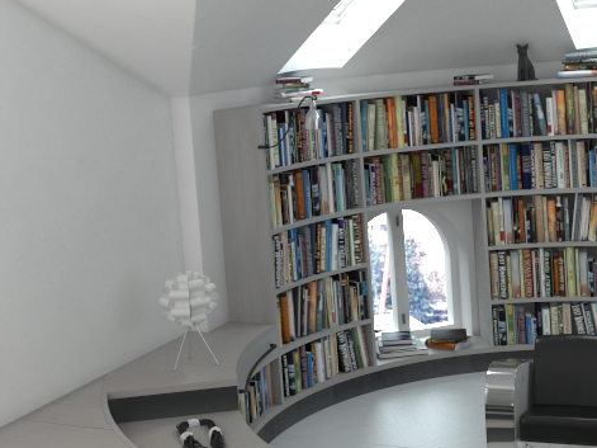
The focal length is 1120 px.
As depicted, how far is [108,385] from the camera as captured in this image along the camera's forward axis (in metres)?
6.10

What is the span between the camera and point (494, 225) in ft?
26.5

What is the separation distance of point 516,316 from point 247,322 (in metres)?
2.11

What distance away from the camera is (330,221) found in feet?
24.9

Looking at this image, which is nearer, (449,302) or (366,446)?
(366,446)

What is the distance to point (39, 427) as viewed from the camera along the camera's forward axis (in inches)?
217

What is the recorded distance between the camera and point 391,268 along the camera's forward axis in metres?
16.0

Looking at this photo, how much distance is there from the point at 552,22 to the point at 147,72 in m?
2.92

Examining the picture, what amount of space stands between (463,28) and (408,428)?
2.71m

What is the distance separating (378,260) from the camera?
1044 inches

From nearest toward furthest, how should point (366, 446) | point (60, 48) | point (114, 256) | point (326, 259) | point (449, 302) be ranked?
point (60, 48) → point (114, 256) → point (366, 446) → point (326, 259) → point (449, 302)

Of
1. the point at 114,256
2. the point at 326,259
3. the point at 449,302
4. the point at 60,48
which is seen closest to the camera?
the point at 60,48

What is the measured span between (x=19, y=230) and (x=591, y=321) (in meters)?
4.31

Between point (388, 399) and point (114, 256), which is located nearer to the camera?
point (114, 256)

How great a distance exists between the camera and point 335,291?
304 inches

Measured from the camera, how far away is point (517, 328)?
820 cm

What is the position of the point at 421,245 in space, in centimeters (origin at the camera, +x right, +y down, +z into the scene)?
(294, 50, 2716)

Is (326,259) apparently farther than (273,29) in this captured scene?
Yes

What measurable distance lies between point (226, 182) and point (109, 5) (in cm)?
188

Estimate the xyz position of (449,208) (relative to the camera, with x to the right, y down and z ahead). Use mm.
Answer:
(1112, -116, 8347)

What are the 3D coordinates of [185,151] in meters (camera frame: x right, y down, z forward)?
(-0.70, -0.45, 6.91)

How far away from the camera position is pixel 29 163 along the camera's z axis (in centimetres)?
569

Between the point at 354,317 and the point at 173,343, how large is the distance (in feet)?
4.92
